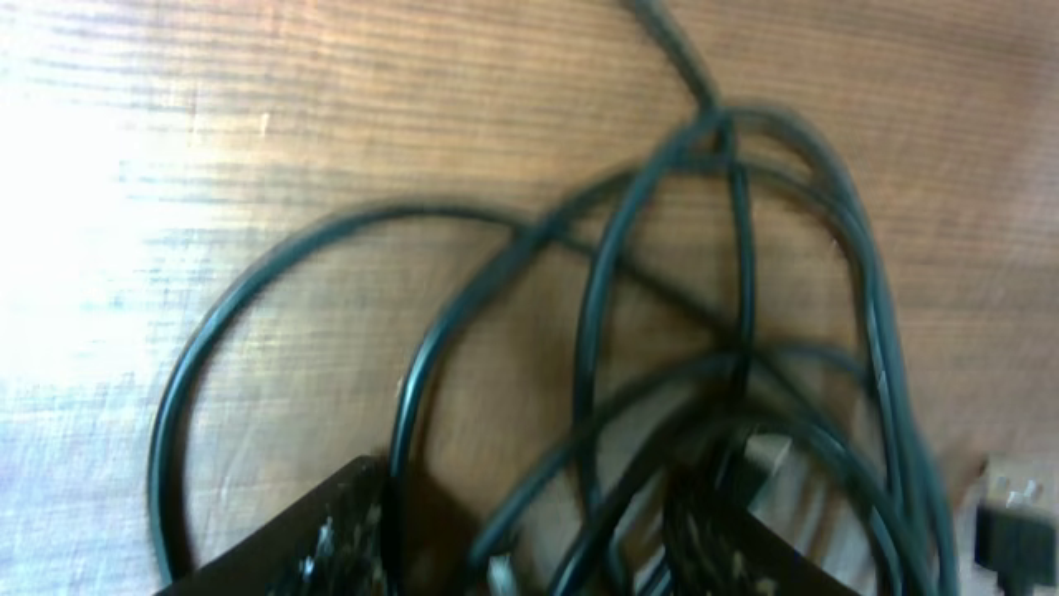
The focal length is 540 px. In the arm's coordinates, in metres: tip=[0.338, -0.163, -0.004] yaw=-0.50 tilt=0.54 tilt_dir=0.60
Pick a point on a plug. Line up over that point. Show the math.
Plug: at (1016, 507)
Going straight down, the gripper lands at: (508, 468)
Offset right in the picture: about 0.147 m
Offset up in the picture: about -0.021 m
Picture right, in the arm's axes = (cos(yaw), sin(yaw)) = (cos(-0.50), sin(-0.50)) = (0.878, -0.479)
Picture up, in the arm's axes = (-sin(yaw), cos(yaw)) = (0.479, 0.878)
Move = offset right * picture right + offset up * picture up = 0.147 * (0.878, -0.479) + (-0.021) * (0.479, 0.878) = (0.119, -0.089) m
New position = tip + move = (0.338, -0.163) + (0.119, -0.089) = (0.457, -0.252) m
Distance to move = sqrt(0.119^2 + (-0.089)^2) = 0.149 m
Already lined up (within 0.02 m)? 0.149 >= 0.02, so no
